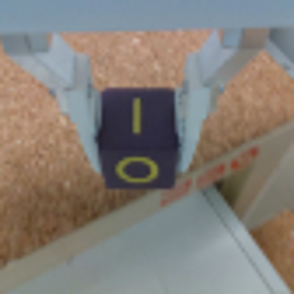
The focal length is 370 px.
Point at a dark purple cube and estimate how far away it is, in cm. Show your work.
Location: (138, 141)
Edge pixels: (99, 138), (176, 138)
Span in the image = 176 − 99 = 77 px
Physical span ≈ 3.5 cm
Depth = focal length × physical span / span in the image = 370 × 3.5 / 77 = 16.8 cm
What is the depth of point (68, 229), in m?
0.210
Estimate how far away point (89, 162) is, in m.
0.228
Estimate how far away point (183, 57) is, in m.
0.262
